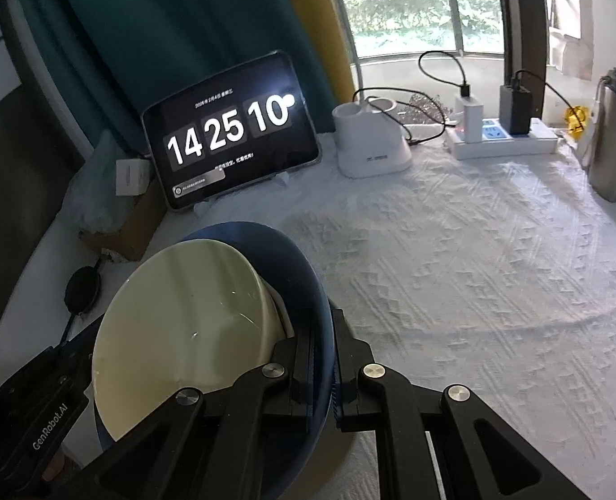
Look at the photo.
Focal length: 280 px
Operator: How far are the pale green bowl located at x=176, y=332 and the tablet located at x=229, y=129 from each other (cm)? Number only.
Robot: 30.2
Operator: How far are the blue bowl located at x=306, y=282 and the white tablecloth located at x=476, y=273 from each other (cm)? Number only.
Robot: 18.6
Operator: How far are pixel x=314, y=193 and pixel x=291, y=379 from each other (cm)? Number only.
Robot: 29.7
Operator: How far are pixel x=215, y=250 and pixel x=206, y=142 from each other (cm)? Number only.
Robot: 29.5
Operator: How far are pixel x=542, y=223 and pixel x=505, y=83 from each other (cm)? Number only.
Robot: 37.6
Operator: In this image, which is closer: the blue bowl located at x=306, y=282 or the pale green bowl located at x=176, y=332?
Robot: blue bowl
